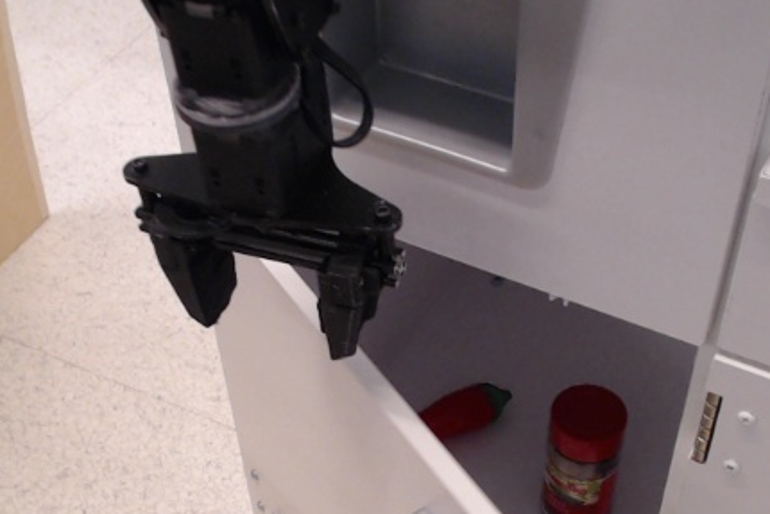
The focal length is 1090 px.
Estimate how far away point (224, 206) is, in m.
0.366
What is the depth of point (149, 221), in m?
0.396
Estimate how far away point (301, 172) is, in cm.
36.8
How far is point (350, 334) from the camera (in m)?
0.391
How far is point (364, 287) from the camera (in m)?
0.377
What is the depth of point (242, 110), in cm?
32.8
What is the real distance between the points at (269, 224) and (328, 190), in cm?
2.4
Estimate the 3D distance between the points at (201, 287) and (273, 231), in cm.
4.1
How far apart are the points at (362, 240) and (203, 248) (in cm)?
6.7
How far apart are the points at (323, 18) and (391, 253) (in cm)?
8.0
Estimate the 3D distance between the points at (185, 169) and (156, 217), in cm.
2.1
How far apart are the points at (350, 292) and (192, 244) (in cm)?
6.2
